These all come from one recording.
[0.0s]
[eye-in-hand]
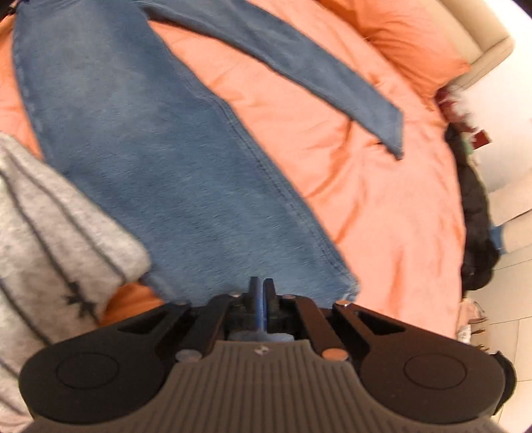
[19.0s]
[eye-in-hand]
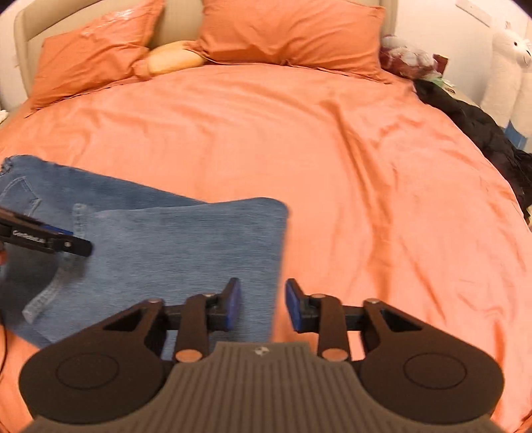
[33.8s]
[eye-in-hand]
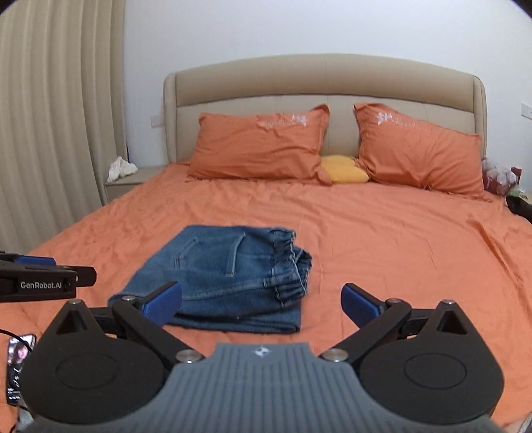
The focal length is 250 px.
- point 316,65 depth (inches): 41.9
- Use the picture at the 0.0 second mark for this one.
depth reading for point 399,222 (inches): 15.2
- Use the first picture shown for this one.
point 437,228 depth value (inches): 17.8
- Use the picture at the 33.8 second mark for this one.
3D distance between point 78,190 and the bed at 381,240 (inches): 58.0
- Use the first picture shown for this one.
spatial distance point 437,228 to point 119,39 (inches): 27.1
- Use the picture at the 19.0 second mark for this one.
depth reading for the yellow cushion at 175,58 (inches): 25.5
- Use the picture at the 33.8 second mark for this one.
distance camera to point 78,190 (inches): 44.2
